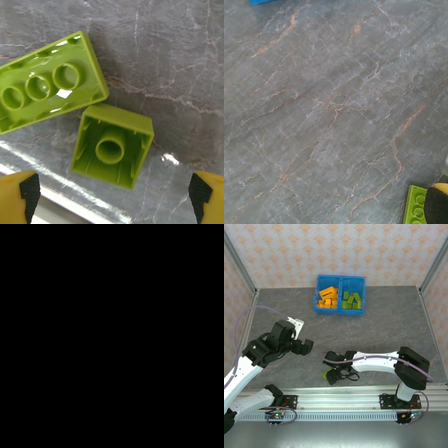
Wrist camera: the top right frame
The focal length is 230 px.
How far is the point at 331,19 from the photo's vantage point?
402 mm

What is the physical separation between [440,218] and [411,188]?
24.6cm

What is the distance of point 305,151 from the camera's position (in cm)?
33.2

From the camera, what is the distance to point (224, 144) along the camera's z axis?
1.062 feet

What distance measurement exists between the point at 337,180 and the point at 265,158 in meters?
0.11

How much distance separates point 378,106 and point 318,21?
18.2cm

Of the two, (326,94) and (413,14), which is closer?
(326,94)

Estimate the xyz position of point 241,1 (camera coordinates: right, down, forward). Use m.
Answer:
(-0.172, -0.202, 0.399)

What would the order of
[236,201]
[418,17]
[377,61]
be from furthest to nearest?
[418,17]
[377,61]
[236,201]

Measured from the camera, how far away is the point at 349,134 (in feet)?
1.13

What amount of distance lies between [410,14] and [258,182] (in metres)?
0.38

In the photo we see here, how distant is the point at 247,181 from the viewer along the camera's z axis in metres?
0.31

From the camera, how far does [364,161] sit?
33.6 centimetres

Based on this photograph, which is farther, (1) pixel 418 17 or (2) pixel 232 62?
(1) pixel 418 17

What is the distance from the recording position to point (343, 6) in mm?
412

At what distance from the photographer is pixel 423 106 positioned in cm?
36.8

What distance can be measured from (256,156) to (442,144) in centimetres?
27.1

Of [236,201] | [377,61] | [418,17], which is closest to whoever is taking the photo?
[236,201]

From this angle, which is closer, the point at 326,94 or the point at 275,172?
the point at 275,172

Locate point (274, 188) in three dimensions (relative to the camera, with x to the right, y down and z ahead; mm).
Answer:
(-86, 107, 314)

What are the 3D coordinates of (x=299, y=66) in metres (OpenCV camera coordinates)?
(-0.060, -0.074, 0.370)

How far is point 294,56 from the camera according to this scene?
1.229ft

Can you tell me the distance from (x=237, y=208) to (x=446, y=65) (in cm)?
38.7
